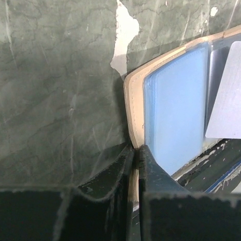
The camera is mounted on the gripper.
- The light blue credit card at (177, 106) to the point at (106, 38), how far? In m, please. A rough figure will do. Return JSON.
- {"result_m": 0.07}
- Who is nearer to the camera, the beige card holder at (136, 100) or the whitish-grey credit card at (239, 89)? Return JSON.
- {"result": "beige card holder"}
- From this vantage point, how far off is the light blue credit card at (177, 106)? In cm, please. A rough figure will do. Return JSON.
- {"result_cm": 15}
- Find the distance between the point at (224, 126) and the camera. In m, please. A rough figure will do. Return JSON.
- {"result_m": 0.18}
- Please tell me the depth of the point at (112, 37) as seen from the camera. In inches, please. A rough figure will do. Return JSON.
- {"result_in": 5}
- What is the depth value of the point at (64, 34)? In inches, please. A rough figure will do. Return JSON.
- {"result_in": 4}
